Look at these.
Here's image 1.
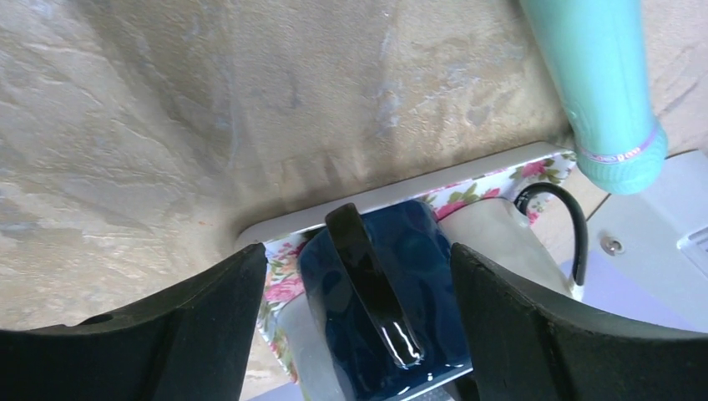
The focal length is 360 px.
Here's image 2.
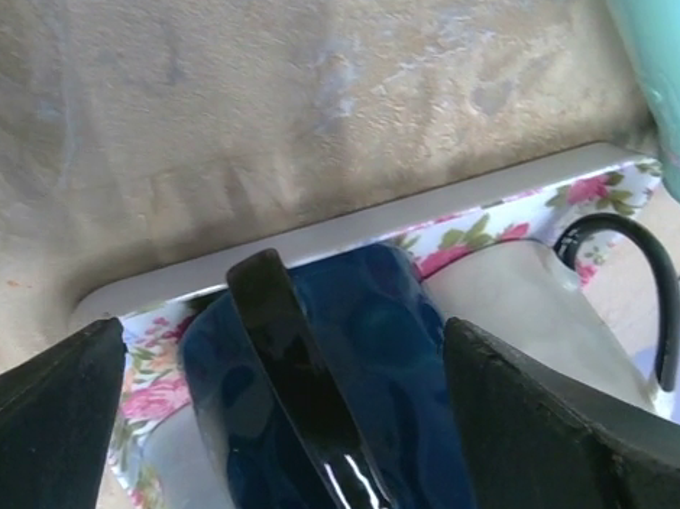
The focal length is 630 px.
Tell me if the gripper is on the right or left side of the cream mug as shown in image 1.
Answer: left
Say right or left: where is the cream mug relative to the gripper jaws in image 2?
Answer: right
